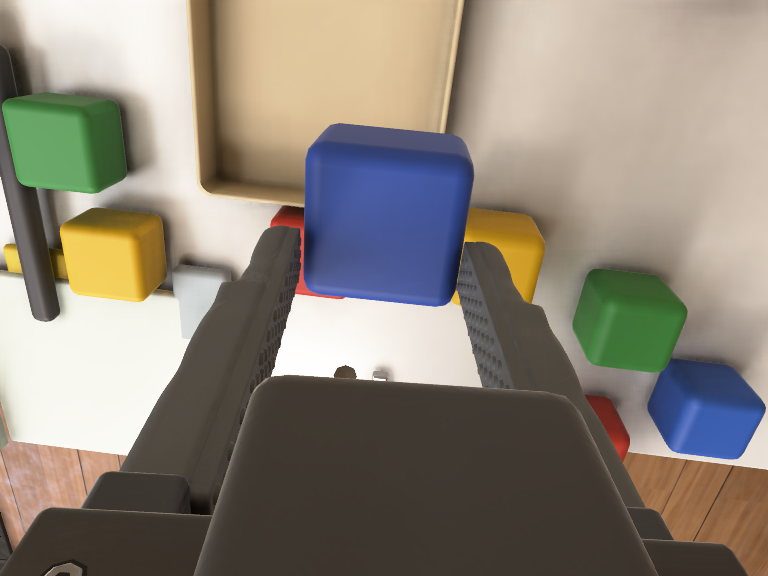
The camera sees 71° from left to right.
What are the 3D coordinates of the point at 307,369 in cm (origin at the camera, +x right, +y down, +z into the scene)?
(-5.8, 6.2, 40.5)

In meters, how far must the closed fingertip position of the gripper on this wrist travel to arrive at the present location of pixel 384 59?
0.179

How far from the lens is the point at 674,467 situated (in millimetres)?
1544

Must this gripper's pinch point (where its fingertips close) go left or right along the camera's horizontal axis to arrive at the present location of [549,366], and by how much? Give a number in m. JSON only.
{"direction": "right", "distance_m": 0.035}

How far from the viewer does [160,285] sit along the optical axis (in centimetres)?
38.1

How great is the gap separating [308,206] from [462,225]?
46 millimetres

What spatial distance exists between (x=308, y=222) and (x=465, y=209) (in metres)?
0.047

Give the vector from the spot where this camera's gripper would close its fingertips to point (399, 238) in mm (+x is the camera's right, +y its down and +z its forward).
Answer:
(6, -6, -8)

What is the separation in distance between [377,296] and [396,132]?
0.176ft

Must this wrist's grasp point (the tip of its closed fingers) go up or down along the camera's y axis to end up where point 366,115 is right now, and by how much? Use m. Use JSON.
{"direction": "up", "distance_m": 0.093}

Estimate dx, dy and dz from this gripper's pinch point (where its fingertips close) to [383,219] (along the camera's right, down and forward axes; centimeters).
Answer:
(0.1, -1.1, -1.0)

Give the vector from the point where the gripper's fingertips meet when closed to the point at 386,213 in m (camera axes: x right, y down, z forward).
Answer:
(0.002, -0.013, -0.011)

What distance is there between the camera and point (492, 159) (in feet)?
1.066

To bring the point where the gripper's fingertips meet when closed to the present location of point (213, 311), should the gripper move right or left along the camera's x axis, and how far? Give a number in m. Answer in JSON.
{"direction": "left", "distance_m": 0.036}

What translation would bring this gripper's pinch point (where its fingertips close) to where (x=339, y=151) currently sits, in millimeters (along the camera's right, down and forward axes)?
(-12, -29, -16)

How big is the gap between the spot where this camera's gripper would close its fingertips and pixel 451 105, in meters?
0.179

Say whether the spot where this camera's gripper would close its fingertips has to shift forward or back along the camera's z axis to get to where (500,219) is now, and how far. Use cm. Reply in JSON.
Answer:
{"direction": "forward", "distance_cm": 14.9}

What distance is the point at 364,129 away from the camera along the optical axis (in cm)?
17.4

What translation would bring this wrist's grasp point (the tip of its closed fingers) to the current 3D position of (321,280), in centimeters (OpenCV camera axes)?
(-1.9, 0.7, 0.1)

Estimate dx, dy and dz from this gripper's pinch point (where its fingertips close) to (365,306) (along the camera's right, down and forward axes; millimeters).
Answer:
(-12, 22, 208)
